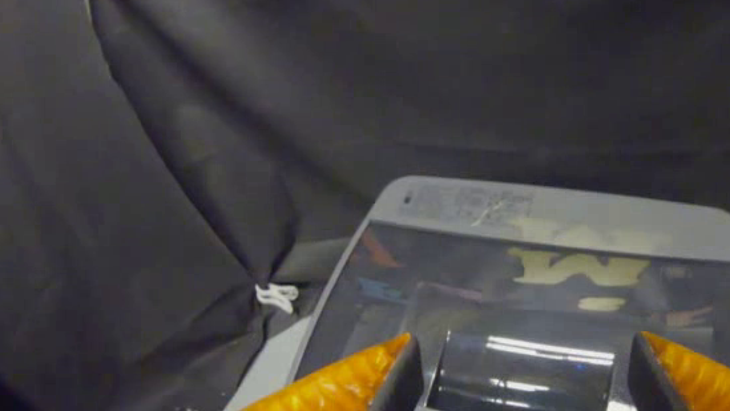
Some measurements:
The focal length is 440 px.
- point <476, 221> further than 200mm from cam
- yes
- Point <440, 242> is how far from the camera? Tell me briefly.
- Depth: 419mm.
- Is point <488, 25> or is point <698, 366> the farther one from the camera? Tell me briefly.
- Looks like point <488, 25>.
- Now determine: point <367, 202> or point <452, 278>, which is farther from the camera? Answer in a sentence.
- My answer is point <367, 202>.
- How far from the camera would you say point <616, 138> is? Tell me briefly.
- 620mm or so.
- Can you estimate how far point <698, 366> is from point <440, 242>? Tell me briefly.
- Just about 323mm.
